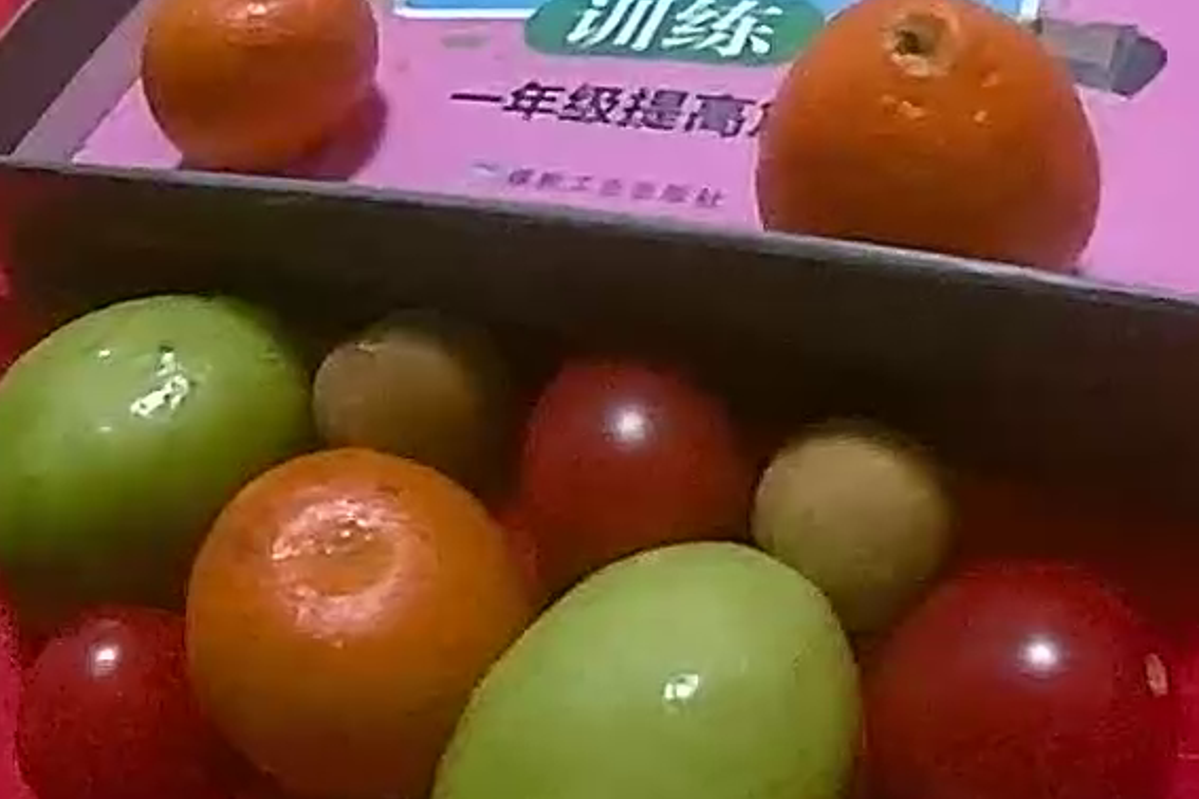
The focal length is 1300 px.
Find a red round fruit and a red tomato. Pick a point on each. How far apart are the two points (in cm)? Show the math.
Red round fruit: at (1020, 715), depth: about 12.1 cm
Red tomato: at (631, 457), depth: about 14.5 cm
Gap in the image plane: about 4.6 cm
Depth gap = 14.5 - 12.1 = 2.4 cm
Straight-line distance = sqrt(gap in the image plane^2 + depth gap^2) = sqrt(4.6^2 + 2.4^2) = 5.2 cm
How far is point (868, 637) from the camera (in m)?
0.14
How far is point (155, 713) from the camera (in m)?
0.15
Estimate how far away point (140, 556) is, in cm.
16.0
